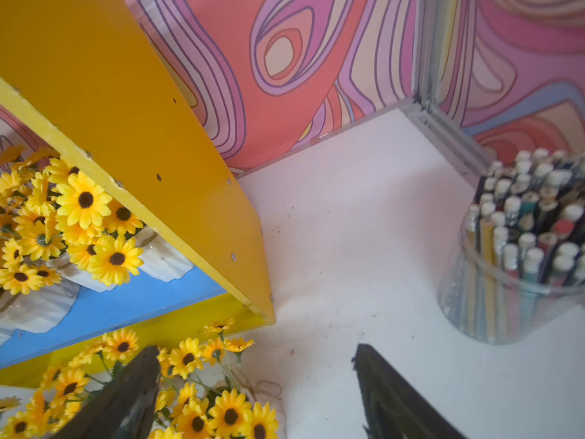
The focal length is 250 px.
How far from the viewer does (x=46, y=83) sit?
0.115 meters

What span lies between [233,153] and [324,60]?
0.885 feet

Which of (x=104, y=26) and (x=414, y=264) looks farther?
(x=414, y=264)

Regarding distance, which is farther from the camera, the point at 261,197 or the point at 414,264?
the point at 261,197

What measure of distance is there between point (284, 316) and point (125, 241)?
0.261 m

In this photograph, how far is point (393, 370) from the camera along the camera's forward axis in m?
0.082

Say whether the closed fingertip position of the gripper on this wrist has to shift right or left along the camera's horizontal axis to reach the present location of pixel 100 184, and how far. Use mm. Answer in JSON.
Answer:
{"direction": "left", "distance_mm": 110}

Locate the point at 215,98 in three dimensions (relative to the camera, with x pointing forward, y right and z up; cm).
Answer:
(49.6, -16.2, 23.6)

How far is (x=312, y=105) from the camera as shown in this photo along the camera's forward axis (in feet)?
1.820

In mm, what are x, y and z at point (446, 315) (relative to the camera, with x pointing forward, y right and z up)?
(317, 179, -105)

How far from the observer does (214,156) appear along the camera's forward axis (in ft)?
1.144

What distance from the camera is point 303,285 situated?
401mm

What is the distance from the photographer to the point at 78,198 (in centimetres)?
16.6

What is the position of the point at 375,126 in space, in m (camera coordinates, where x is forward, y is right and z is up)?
(0.551, 0.173, 0.186)

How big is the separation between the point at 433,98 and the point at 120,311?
679 mm

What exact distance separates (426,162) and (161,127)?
43.2 centimetres

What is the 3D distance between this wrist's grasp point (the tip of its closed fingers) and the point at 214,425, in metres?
0.173

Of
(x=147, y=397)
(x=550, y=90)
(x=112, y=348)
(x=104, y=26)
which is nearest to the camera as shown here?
(x=147, y=397)

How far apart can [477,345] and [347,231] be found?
0.206 m

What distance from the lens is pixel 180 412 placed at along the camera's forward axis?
0.722 feet

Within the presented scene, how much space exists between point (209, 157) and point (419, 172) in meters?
0.357

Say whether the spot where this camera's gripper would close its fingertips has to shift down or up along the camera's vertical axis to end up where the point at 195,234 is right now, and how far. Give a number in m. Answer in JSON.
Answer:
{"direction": "up", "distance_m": 0.038}

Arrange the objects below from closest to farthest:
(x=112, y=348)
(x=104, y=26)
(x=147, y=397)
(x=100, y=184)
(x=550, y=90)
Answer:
(x=147, y=397) → (x=100, y=184) → (x=104, y=26) → (x=112, y=348) → (x=550, y=90)

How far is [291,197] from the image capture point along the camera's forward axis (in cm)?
51.4

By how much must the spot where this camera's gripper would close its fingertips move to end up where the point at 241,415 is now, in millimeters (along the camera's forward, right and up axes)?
(120, -34, -112)

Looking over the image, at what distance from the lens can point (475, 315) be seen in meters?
0.262

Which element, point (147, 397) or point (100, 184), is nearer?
point (147, 397)
